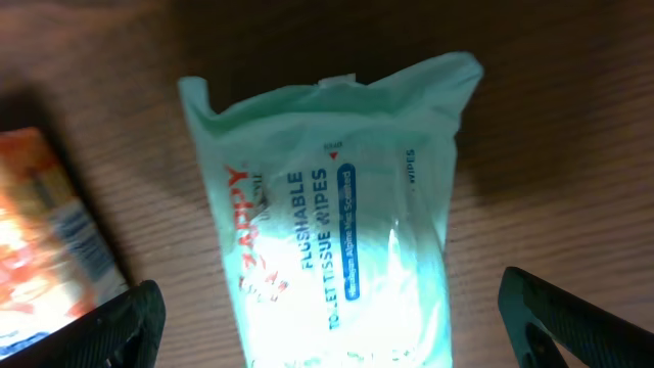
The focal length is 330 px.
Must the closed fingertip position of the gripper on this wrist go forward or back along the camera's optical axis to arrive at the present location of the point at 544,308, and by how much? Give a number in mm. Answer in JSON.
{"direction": "back", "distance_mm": 19}

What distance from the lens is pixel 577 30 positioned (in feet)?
0.328

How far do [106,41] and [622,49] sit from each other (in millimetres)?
162

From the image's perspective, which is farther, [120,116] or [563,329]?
[120,116]

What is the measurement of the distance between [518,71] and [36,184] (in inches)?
6.20

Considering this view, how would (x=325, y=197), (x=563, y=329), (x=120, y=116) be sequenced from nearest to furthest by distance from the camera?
(x=563, y=329), (x=325, y=197), (x=120, y=116)

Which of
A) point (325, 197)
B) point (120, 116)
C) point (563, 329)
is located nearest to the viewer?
point (563, 329)

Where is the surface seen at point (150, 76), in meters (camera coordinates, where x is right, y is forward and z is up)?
(-0.057, 0.109, 0.035)

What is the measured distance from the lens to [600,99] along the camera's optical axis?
0.348ft

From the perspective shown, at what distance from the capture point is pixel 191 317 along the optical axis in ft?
0.462

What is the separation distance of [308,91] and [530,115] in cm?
7.4

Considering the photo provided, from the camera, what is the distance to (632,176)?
11.4 centimetres

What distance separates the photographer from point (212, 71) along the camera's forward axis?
10.8cm

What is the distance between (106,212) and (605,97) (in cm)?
17.9

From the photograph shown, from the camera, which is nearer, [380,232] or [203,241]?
[380,232]

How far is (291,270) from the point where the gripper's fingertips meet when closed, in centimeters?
1.3

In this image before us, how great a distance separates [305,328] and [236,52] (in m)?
0.091

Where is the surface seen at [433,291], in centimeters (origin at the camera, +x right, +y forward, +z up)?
(3.5, 10.6, -3.5)

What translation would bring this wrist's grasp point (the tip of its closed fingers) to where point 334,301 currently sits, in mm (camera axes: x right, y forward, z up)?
(3, 8, -2)

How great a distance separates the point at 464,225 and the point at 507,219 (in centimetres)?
1.6

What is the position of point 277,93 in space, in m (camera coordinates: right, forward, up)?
(-0.014, 0.097, 0.026)

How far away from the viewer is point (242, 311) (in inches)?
4.17

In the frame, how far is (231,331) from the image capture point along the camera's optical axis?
0.468 feet

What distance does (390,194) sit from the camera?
0.096 m

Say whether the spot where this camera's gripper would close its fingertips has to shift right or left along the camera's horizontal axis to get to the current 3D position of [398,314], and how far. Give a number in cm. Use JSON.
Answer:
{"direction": "right", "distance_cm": 2.4}

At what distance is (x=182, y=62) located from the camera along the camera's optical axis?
0.352ft

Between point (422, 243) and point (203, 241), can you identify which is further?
point (203, 241)
